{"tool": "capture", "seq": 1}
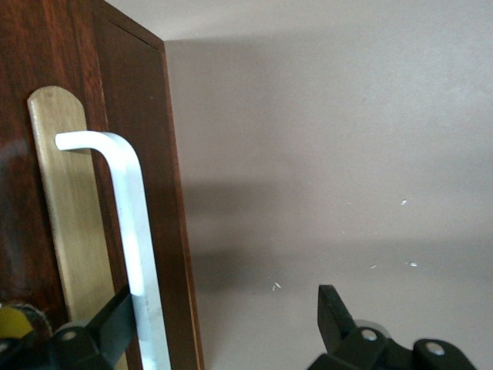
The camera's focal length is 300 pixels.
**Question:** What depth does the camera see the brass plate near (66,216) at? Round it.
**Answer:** About 14 centimetres.

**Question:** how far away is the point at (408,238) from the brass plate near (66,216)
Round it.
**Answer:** About 25 centimetres.

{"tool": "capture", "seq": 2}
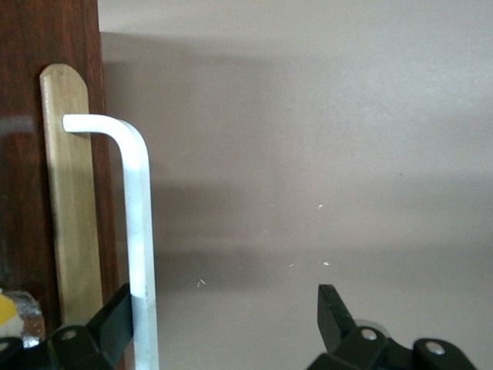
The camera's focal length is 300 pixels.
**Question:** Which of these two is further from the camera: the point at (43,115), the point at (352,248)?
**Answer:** The point at (352,248).

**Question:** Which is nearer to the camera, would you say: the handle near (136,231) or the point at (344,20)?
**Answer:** The handle near (136,231).

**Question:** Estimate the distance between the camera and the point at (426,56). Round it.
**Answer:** About 25 centimetres.

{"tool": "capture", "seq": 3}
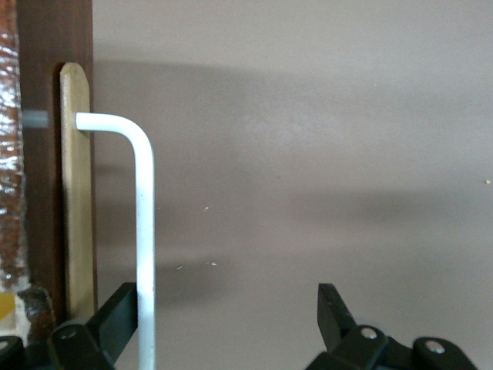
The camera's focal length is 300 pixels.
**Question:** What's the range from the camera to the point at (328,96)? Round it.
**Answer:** About 30 centimetres.

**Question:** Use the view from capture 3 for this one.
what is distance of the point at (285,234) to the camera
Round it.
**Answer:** About 30 centimetres.

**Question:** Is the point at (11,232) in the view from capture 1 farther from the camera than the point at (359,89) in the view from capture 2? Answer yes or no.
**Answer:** No.

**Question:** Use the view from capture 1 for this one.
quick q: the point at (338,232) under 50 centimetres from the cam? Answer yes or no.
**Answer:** Yes.

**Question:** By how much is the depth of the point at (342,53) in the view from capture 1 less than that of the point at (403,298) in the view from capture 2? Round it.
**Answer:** 4 centimetres.

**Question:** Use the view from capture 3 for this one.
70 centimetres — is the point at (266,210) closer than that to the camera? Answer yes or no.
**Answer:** Yes.

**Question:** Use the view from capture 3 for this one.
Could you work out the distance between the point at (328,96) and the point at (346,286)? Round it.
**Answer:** About 20 centimetres.

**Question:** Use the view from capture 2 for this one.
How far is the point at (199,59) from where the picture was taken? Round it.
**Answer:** About 26 centimetres.

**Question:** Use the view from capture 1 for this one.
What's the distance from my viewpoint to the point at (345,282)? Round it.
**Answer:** About 27 centimetres.

